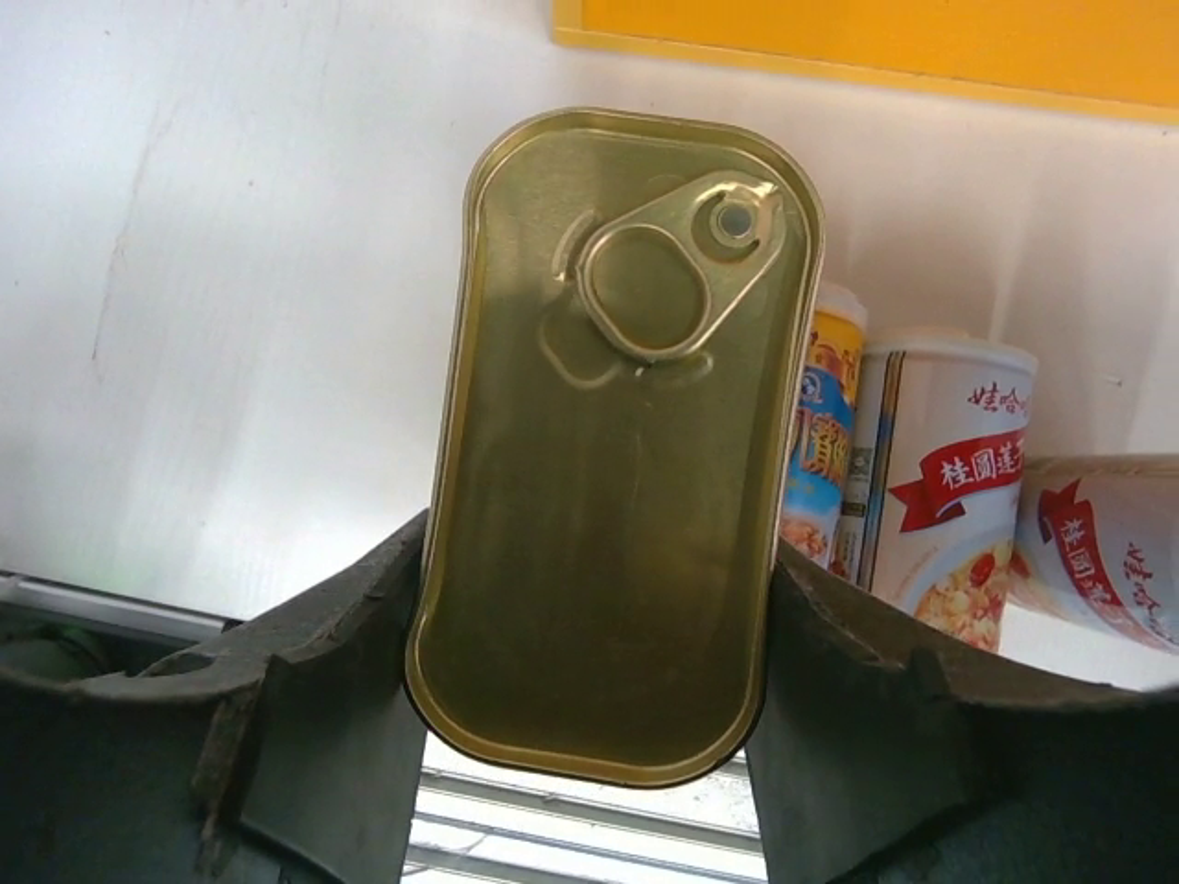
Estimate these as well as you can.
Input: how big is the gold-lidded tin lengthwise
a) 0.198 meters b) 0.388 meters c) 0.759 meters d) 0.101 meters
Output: d
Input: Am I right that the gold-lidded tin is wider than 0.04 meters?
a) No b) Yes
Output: b
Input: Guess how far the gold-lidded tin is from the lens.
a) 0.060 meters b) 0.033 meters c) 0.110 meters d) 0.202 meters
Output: c
